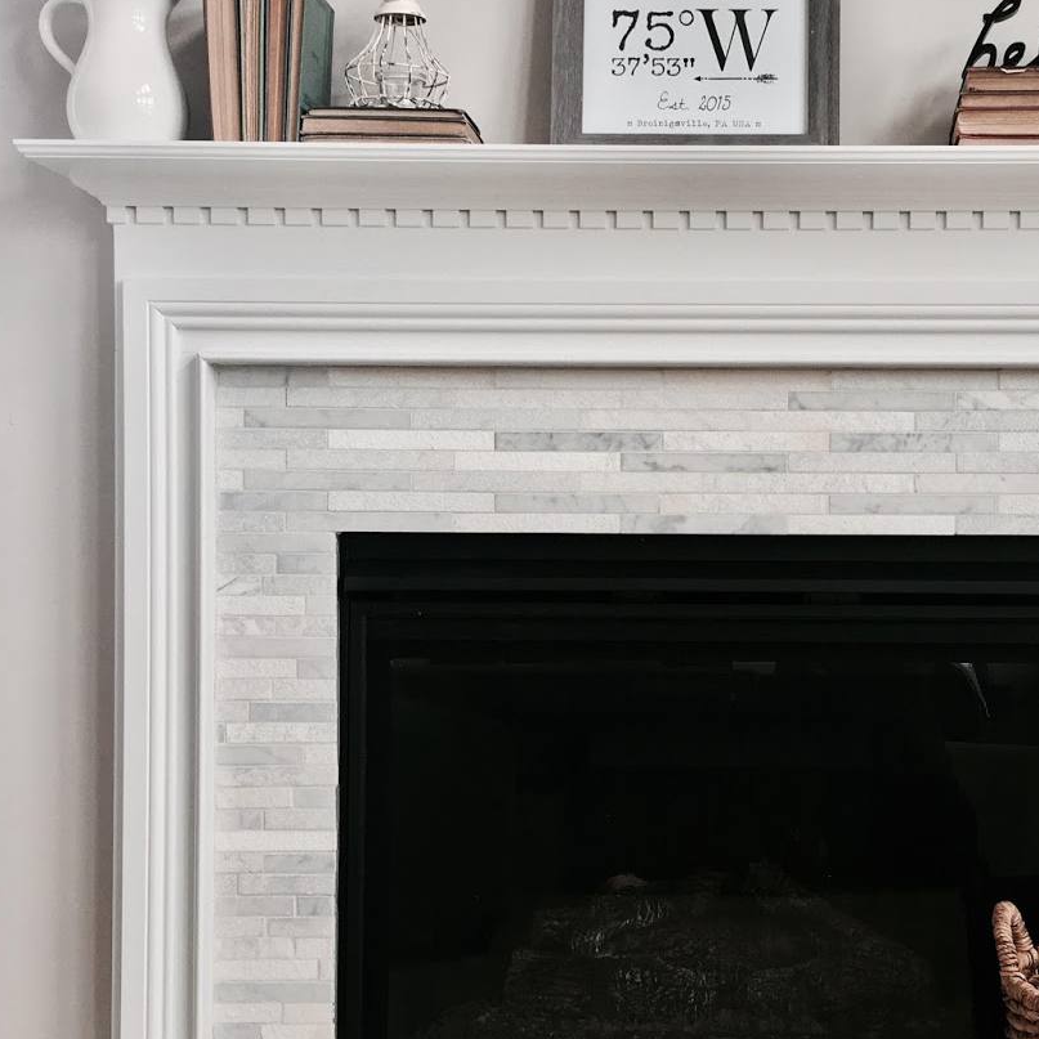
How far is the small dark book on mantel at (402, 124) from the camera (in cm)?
159.1
